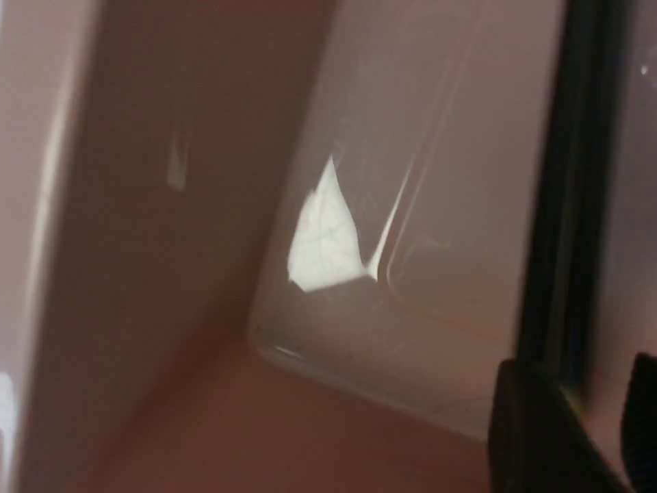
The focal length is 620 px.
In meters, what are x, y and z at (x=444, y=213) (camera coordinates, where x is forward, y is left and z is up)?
(0.184, -0.035, 0.010)

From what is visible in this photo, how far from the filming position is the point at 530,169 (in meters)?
0.18

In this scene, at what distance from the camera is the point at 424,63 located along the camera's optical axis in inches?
6.83

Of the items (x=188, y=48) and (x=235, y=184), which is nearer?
(x=188, y=48)

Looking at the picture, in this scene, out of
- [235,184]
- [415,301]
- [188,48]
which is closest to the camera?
[188,48]

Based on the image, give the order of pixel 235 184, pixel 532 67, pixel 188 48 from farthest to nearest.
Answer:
pixel 532 67, pixel 235 184, pixel 188 48

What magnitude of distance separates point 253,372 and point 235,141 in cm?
8.3

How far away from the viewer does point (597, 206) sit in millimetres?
171

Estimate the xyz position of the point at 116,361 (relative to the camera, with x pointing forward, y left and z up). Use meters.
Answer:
(0.128, 0.043, -0.023)

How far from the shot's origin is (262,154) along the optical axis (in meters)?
0.16

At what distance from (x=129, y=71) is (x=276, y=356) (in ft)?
0.41

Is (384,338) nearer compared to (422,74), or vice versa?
(422,74)

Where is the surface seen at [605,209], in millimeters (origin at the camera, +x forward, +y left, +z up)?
(175, -79, 11)

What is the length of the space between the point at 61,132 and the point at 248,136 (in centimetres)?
6.0

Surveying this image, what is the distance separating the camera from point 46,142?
3.54 inches

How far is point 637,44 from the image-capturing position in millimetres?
164

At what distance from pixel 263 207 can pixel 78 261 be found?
0.249ft

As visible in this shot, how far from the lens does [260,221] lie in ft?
0.58

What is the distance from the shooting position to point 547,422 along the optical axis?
0.09 metres

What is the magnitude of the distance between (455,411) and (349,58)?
0.378ft

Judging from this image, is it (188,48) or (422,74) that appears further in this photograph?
(422,74)

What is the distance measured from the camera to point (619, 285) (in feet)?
0.59

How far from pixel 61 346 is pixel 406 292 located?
0.360ft
